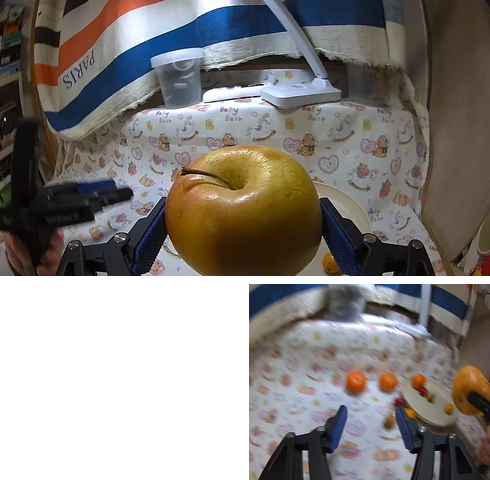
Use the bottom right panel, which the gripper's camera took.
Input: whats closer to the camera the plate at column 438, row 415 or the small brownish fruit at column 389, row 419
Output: The small brownish fruit
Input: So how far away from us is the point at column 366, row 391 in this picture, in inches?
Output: 10.7 inches
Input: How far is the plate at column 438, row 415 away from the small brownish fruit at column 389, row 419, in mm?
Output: 151 millimetres
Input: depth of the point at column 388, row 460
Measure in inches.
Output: 5.7 inches
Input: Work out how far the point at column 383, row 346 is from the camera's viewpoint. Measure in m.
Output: 0.255 metres
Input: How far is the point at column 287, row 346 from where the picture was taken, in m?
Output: 0.174 metres
